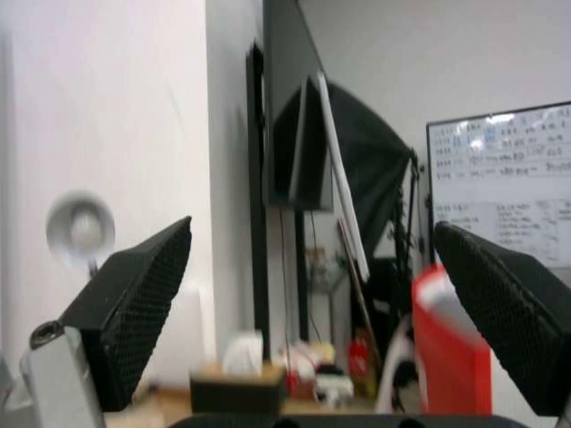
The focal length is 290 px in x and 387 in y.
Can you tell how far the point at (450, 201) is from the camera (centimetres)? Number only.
222.2
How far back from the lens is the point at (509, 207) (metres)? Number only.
2.112
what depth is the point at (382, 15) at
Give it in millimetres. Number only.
2487
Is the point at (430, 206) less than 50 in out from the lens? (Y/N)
N.
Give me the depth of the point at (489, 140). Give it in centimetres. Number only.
216.0
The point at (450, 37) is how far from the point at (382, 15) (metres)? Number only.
0.565
